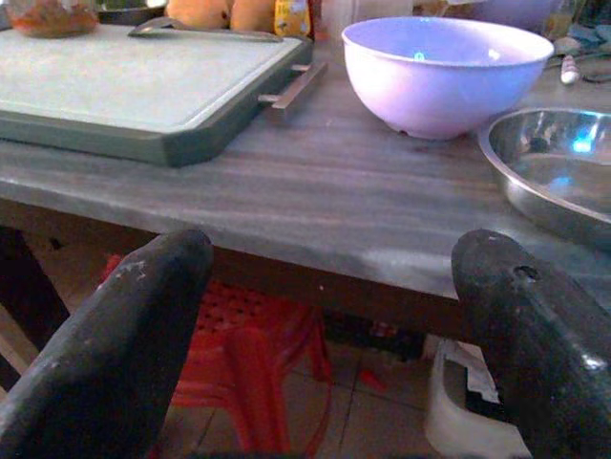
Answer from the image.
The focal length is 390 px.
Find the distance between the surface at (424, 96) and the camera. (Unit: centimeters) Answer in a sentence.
Measured from the camera, the surface at (424, 96) is 25.0 cm away.
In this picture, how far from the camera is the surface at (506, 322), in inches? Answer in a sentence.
In this image, the depth of the surface at (506, 322) is roughly 2.9 in.
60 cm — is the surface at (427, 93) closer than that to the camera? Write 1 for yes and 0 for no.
1
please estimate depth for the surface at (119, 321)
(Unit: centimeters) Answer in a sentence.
Relative to the camera, the surface at (119, 321) sits at a depth of 6.1 cm.
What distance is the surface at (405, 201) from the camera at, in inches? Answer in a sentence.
The range from the camera to the surface at (405, 201) is 9.4 in.
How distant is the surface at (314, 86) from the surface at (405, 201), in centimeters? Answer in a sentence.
Measured in 3D, the distance from the surface at (405, 201) to the surface at (314, 86) is 20.6 cm.
